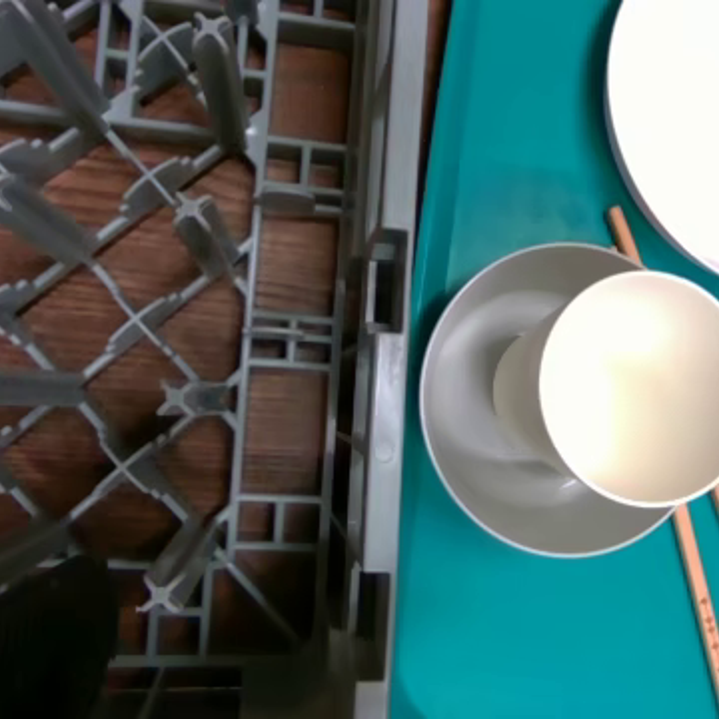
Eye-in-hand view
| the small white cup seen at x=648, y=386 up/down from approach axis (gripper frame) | Down: 3.2 centimeters. |
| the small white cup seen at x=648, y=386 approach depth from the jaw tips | 12.4 centimeters. |
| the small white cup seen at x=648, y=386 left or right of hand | Right. |
